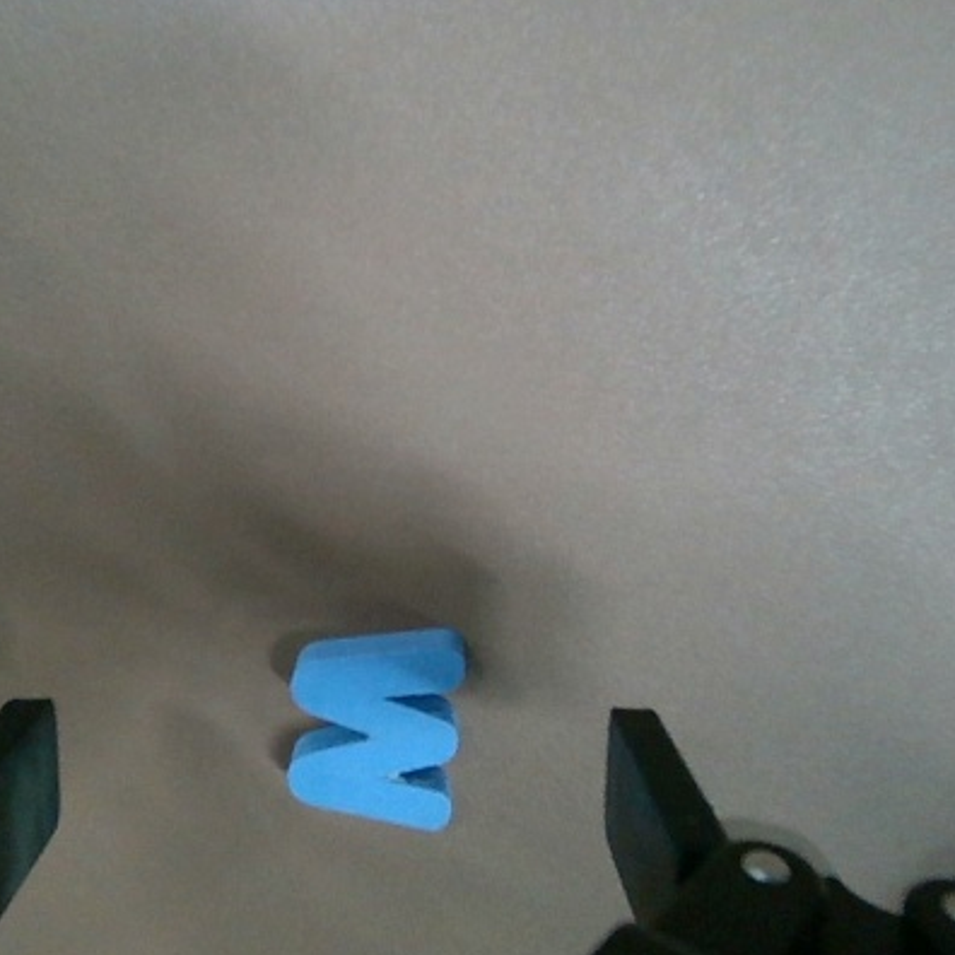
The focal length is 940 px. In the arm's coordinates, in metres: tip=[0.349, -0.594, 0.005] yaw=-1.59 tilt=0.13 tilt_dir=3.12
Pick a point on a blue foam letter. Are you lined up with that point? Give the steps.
Blue foam letter: pixel (367, 765)
Where the gripper would land: (337, 730)
Gap right in the picture ≈ 0.005 m
Gap up in the picture ≈ -0.007 m
Picture right, in the arm's axes = (cos(yaw), sin(yaw)) = (cos(-1.59), sin(-1.59)) = (-0.019, -1.000)
Picture up, in the arm's axes = (-sin(yaw), cos(yaw)) = (1.000, -0.019)
Move = gap right × picture right + gap up × picture up = 0.005 × (-0.019, -1.000) + (-0.007) × (1.000, -0.019) = (-0.007, -0.005) m
Goal = tip + move = (0.349, -0.594) + (-0.007, -0.005) = (0.342, -0.599) m
Distance to move = √((-0.007)² + (-0.005)²) = 0.009 m
Lined up (within 0.02 m)? 0.009 < 0.02, so yes
